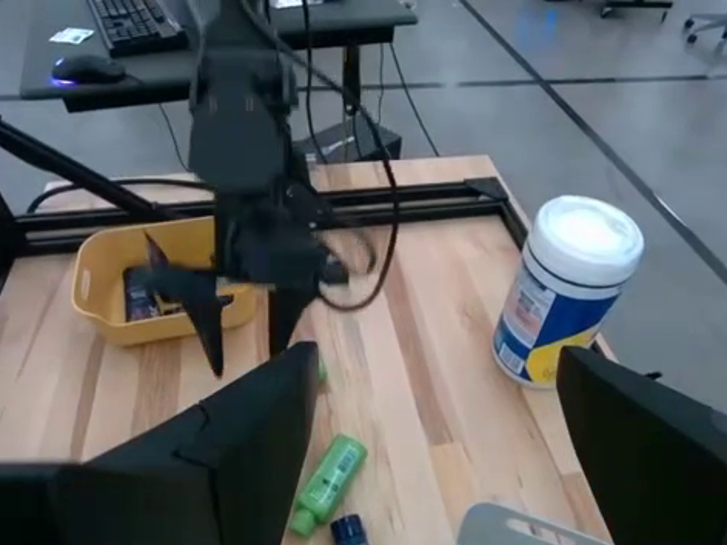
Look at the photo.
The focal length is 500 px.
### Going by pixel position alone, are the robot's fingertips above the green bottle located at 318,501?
Yes.

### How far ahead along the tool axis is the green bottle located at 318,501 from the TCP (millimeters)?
About 274 millimeters.

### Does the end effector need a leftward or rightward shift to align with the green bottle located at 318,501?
Left.

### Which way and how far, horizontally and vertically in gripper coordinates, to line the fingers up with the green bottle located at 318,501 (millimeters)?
82 millimeters left, 302 millimeters down.

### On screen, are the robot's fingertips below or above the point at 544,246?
Below.

